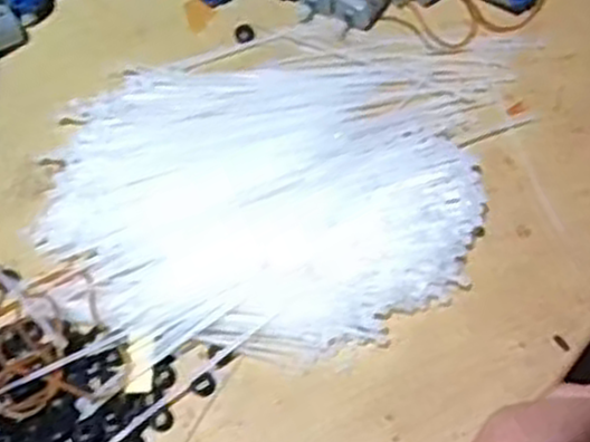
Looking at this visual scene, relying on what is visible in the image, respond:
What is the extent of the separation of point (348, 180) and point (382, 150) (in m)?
0.024

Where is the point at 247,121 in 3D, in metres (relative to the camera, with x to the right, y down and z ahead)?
(-0.021, -0.045, 0.397)

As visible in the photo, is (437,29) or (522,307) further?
(437,29)

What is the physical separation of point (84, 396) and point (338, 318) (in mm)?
104

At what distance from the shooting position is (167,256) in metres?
0.371

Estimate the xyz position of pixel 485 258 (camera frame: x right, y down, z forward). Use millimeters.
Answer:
(79, 16, 372)

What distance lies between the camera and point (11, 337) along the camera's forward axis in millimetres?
364

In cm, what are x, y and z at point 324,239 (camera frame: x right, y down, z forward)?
(1.2, 0.7, 36.0)

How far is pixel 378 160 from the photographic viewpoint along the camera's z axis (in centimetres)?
37.7

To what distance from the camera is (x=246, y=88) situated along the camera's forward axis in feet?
1.341

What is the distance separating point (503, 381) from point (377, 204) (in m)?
0.085

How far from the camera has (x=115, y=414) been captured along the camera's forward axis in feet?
1.145

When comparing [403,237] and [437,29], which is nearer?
[403,237]

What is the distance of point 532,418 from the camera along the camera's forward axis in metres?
0.236

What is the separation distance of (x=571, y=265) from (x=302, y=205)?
11.3 cm

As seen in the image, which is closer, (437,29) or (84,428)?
(84,428)

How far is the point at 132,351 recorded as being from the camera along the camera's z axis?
357 mm

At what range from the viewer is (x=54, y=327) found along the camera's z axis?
35.8 cm

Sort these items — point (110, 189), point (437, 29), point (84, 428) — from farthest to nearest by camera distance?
1. point (437, 29)
2. point (110, 189)
3. point (84, 428)

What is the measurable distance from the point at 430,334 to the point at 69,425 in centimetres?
14.6

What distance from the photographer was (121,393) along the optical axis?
351mm

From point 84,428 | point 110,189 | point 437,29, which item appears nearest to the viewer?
point 84,428

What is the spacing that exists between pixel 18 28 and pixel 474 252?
0.243 metres
